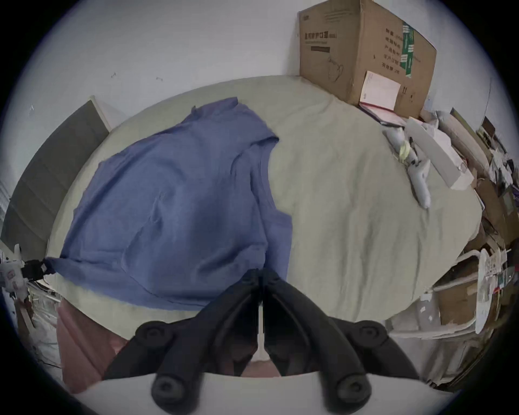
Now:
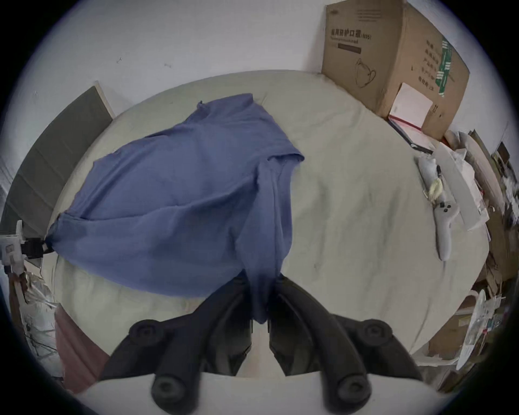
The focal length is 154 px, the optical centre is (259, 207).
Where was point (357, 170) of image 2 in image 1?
[325, 140]
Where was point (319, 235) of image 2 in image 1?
[294, 182]
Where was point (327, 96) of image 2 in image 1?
[303, 92]
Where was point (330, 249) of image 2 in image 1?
[305, 191]
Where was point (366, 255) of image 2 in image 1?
[339, 195]
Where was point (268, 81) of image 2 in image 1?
[250, 86]
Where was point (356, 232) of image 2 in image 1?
[326, 179]
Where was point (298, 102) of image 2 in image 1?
[276, 99]
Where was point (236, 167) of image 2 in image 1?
[226, 145]
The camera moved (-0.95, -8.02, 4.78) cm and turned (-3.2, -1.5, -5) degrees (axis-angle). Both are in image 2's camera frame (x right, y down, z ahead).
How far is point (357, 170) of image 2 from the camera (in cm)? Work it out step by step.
In image 1: (325, 140)
Lens distortion: too large to triangulate
Depth: about 22.6 cm
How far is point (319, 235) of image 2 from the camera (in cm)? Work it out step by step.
In image 1: (294, 182)
Lens distortion: small
Corrected for the turn = (294, 182) rotated by (3.2, 1.5, 5) degrees = (301, 176)
Parallax in y = 176 - 235 = -59 px
Pixels from centre = 176 - 207 = -31 px
Depth = (focal length * move down - pixels from centre * move ahead) / parallax = (154 * (-8.02) - (-31) * 4.78) / (-59) = (-1235.08 - (-148.18)) / (-59) = -1086.9 / (-59) = 18.4 cm
